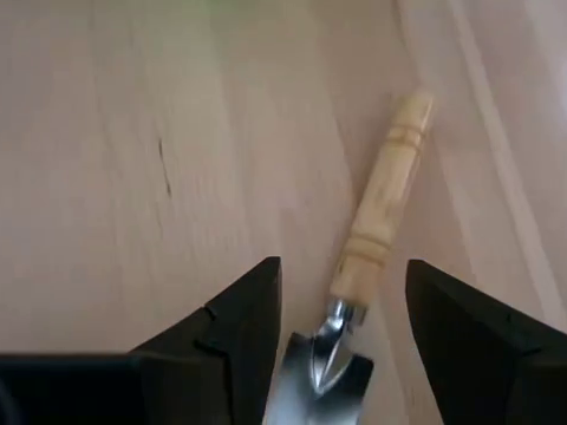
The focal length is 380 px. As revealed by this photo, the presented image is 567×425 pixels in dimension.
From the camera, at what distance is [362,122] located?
171 millimetres

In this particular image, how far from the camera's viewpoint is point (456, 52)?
0.638 feet

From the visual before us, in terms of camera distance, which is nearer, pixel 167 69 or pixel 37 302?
pixel 37 302

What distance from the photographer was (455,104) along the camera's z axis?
0.186m

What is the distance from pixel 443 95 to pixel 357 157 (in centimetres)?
6.2

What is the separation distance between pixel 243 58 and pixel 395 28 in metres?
0.081

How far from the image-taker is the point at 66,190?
0.451 feet

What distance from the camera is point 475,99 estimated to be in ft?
0.622

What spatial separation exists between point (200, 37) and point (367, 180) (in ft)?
0.304

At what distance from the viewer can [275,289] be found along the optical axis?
0.091 meters

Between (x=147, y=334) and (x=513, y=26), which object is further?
(x=513, y=26)

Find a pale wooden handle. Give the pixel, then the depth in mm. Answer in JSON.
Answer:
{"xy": [376, 224], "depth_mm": 150}

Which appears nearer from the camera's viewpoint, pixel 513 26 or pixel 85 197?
pixel 85 197

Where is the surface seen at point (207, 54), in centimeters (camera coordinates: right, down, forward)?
(-3.1, -6.6, 16.2)

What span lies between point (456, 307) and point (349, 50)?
0.465 ft

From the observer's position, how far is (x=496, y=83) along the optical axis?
0.642ft

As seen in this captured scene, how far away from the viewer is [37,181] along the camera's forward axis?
0.446 ft

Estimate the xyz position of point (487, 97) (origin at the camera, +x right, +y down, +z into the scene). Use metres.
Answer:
(0.106, -0.060, 0.192)
